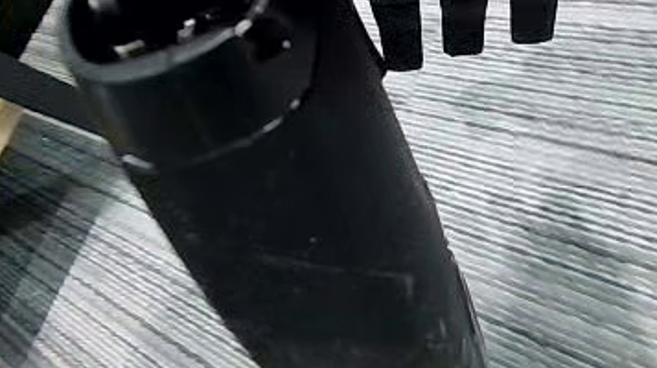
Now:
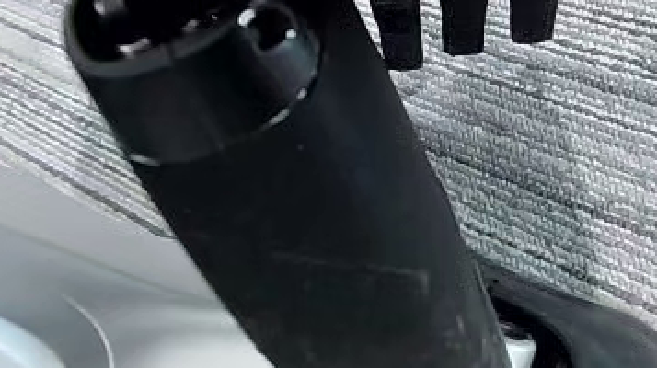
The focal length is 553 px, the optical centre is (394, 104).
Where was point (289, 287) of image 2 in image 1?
on the gripper
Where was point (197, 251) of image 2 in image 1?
on the gripper
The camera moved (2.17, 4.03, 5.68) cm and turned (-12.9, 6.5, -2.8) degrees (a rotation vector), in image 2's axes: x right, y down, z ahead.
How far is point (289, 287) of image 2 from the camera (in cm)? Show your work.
In image 1: it moves with the camera, so can't triangulate
Depth by eye ≈ 7.5 cm
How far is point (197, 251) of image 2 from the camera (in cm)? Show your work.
In image 1: it moves with the camera, so can't triangulate
Depth by eye ≈ 7.0 cm
